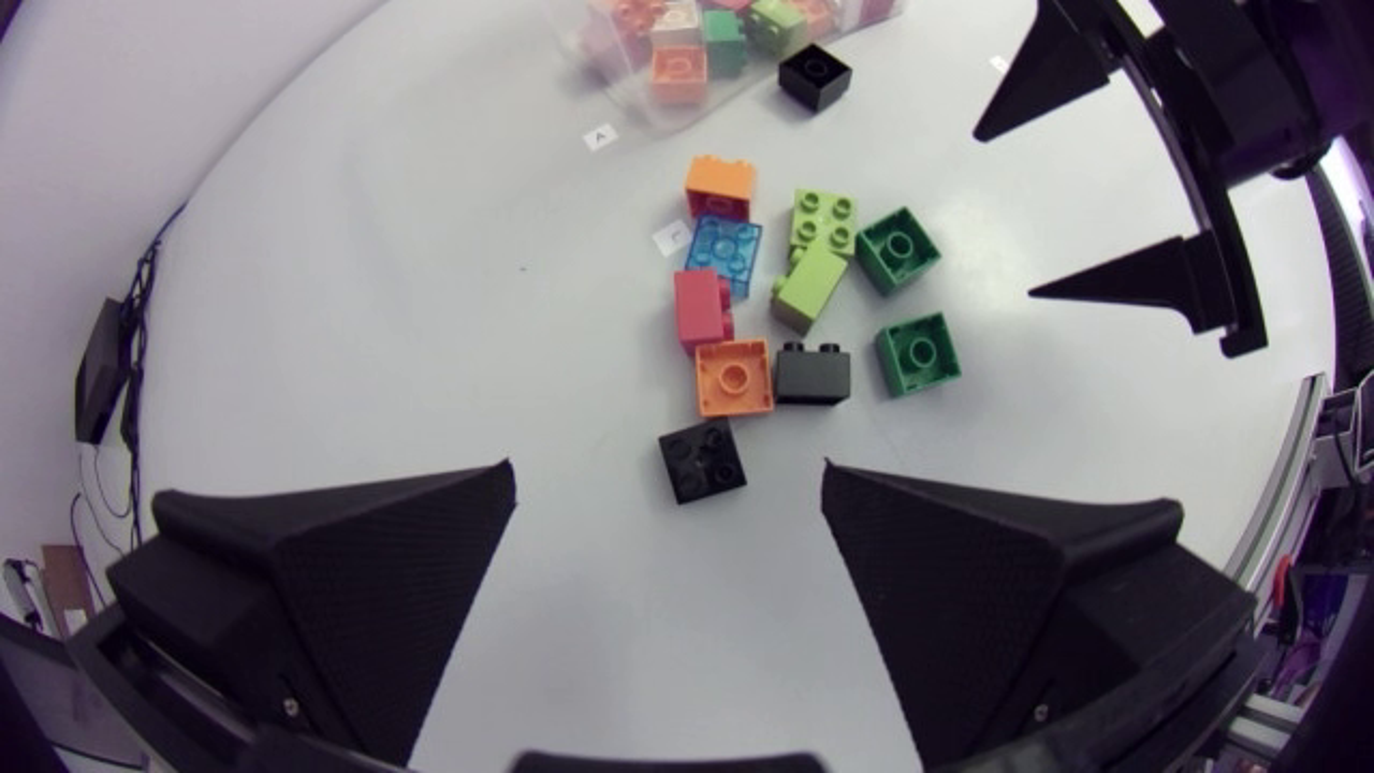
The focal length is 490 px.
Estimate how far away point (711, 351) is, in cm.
21.2
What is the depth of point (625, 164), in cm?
26.4
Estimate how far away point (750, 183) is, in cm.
21.6
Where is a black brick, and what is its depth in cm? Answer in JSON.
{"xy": [703, 456], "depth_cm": 20.4}
